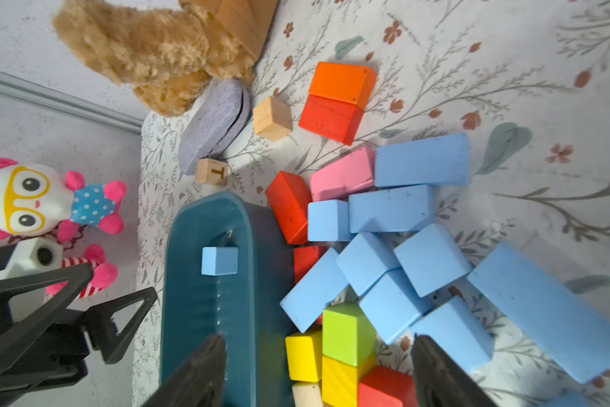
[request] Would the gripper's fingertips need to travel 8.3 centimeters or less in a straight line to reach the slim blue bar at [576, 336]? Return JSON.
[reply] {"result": false}
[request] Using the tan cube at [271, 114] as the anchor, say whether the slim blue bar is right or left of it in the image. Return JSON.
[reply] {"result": "right"}
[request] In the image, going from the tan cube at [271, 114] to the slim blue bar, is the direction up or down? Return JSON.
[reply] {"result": "down"}
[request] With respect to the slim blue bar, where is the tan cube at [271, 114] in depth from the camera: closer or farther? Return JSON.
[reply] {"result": "farther"}
